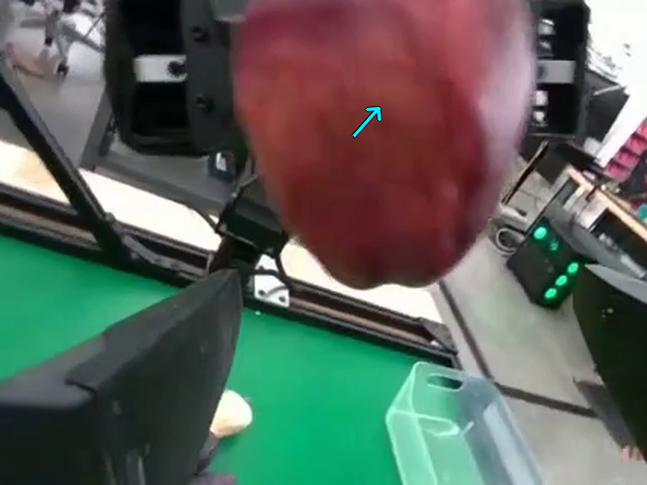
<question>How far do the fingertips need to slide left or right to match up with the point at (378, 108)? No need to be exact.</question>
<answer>6 mm to the left.</answer>
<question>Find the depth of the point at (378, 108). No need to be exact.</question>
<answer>87 mm.</answer>
